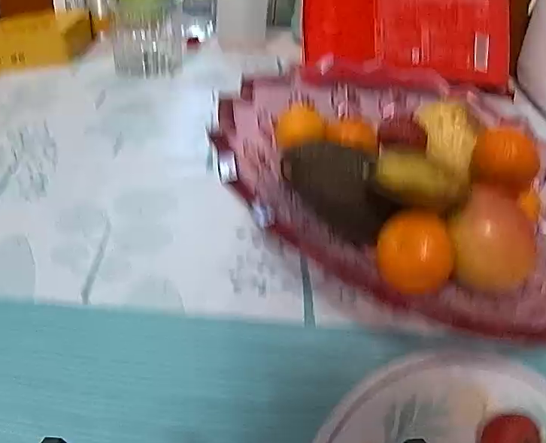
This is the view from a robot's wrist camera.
Do you think pixel (418,243) or pixel (131,109) is closer to the camera? pixel (418,243)
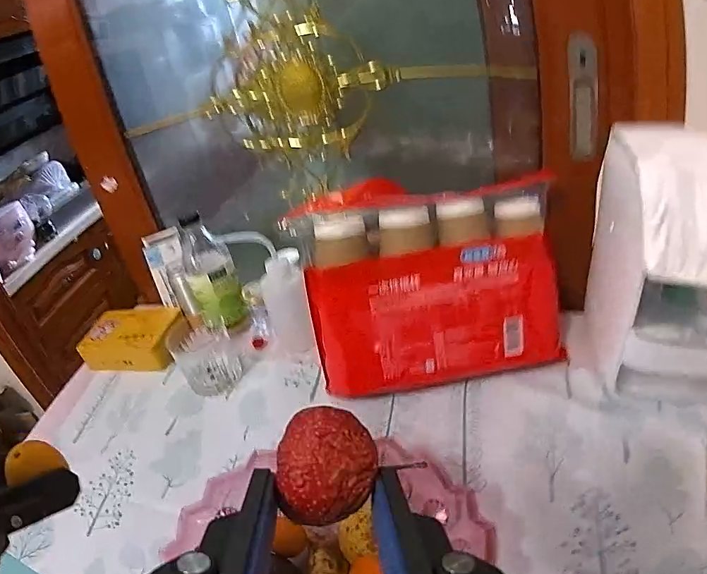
Do you think pixel (11,159) or pixel (377,155) is closer to the camera? pixel (377,155)
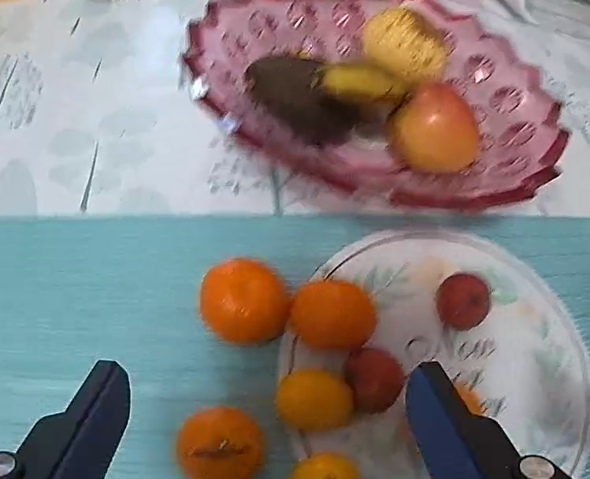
Do you think pixel (283,44) or pixel (224,270) is closer to the camera? pixel (224,270)
